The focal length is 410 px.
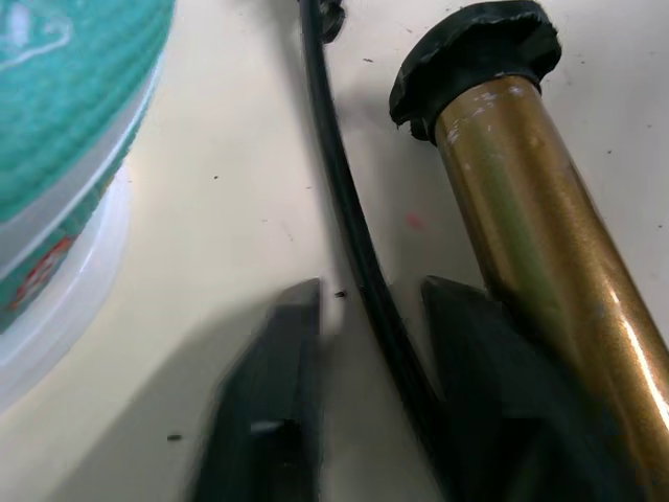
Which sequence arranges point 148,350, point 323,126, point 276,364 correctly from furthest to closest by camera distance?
point 323,126, point 148,350, point 276,364

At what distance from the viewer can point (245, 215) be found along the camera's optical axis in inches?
4.38

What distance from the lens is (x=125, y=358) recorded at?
93 mm

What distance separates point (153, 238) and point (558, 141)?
101mm

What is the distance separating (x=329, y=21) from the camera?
0.467ft

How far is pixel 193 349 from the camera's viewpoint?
0.10m

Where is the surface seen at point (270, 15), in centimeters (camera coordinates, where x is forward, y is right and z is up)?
(14.9, -2.4, 8.7)

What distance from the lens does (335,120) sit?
12.6 centimetres

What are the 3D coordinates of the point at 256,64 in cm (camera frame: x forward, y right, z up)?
(13.7, -2.7, 6.3)

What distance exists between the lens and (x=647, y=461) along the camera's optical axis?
0.213 feet

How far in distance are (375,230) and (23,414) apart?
0.09m

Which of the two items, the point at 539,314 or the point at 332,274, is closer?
the point at 539,314

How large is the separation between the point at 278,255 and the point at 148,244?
0.03m

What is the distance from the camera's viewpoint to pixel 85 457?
8.3 centimetres

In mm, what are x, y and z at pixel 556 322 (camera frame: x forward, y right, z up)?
(76, 41, -13)

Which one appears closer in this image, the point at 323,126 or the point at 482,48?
the point at 482,48

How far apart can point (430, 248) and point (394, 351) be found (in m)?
0.03

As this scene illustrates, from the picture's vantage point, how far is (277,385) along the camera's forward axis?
0.205 feet

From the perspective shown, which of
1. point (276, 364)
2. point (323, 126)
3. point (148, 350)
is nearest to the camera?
point (276, 364)

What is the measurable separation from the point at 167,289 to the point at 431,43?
0.284 feet

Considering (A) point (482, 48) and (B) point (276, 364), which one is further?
(A) point (482, 48)

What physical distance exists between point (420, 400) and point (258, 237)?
56 millimetres

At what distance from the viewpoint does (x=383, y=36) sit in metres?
0.15
